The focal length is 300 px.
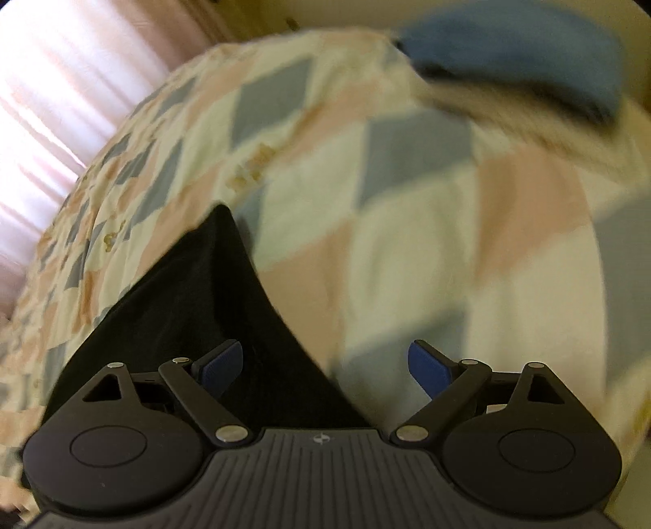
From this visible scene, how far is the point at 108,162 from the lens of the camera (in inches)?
29.14

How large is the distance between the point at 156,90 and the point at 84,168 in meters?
0.746

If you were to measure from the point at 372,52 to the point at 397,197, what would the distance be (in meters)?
0.342

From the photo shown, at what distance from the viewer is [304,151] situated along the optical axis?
36.1 centimetres

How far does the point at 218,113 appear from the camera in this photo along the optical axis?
0.442 metres

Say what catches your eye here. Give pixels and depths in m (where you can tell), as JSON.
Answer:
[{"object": "bedspread", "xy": [427, 228], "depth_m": 0.253}, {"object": "black garment", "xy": [195, 301]}]

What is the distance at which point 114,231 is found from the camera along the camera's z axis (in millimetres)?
520

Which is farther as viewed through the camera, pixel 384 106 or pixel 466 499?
pixel 384 106

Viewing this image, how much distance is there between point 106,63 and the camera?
100.1cm

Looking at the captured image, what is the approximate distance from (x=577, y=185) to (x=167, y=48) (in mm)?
1914

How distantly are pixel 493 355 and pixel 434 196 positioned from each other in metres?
0.150

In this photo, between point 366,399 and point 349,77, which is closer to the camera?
point 366,399

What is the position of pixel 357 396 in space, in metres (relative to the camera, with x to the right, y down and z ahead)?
(0.027, 0.091, 0.220)

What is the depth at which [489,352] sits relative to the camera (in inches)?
7.75

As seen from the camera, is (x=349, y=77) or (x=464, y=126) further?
(x=349, y=77)

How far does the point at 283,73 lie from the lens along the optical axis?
1.402 ft

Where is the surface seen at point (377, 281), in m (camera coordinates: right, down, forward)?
(0.047, 0.004, 0.255)

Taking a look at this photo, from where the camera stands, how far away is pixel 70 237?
0.653 m
